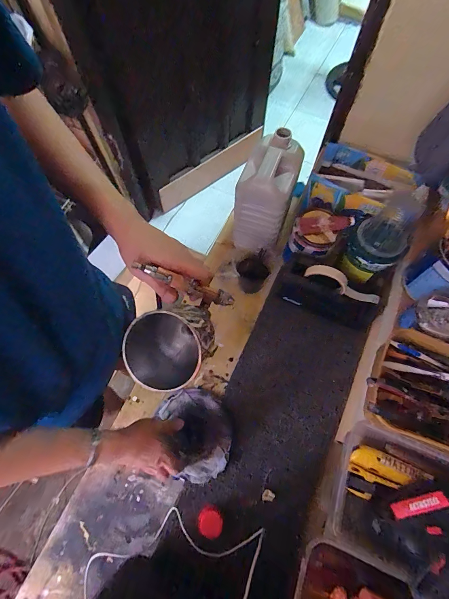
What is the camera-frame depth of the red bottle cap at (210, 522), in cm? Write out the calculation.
Edge pixels: (210, 506), (210, 539)
Actual span across the view ~ 5.7 cm
Apparent span = 539 - 506 = 33 px
Focal length ~ 300 px
Depth = focal length * actual span / apparent span = 300 * 5.7 / 33 = 51.8 cm
